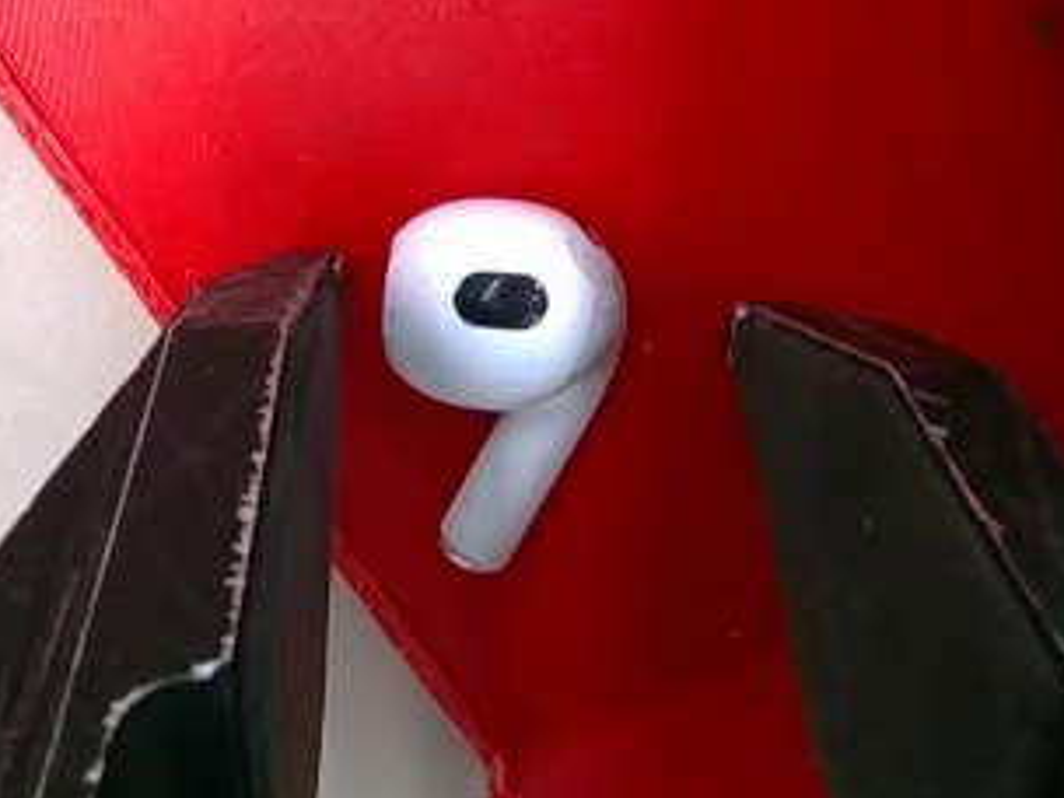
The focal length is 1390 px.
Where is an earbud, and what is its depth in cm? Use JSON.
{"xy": [509, 306], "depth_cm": 9.7}
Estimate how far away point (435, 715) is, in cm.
11.3
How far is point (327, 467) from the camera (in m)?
0.097
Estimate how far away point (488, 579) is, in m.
0.110
